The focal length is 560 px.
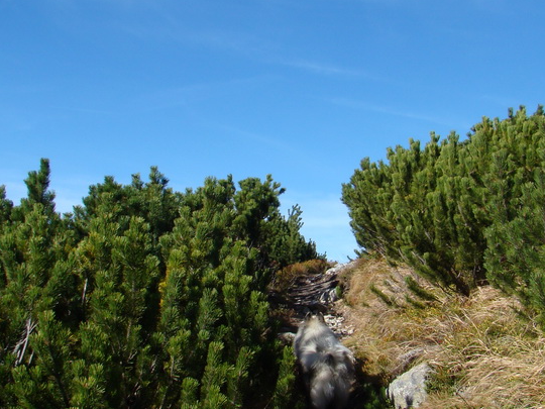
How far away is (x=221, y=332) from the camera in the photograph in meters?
3.64

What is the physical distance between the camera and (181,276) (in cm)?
370

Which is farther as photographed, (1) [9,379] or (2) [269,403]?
(2) [269,403]

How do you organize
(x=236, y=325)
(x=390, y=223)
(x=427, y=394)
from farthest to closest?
(x=390, y=223), (x=427, y=394), (x=236, y=325)

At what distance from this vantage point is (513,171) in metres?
5.66

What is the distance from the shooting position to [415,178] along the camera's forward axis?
691cm

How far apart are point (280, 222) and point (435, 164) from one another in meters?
4.80

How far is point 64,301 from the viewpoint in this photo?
3.56 m

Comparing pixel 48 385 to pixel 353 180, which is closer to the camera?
pixel 48 385

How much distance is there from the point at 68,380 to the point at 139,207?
4.93m

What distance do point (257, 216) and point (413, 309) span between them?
411 cm

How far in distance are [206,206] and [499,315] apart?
376 cm

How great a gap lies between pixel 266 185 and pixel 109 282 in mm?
7313

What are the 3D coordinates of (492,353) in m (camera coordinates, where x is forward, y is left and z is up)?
(4.83, -1.95, -1.33)

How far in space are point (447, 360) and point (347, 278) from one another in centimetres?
507

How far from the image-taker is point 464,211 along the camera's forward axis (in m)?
5.74

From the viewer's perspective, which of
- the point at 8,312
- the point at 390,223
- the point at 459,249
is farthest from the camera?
the point at 390,223

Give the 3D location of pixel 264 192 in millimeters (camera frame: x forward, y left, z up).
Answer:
(10349, 127, 214)

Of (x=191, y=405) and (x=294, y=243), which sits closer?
(x=191, y=405)

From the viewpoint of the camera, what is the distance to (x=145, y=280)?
349cm

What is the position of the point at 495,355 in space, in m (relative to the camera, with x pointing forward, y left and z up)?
(4.71, -1.93, -1.31)

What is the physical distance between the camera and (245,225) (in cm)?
872

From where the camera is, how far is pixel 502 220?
484 centimetres
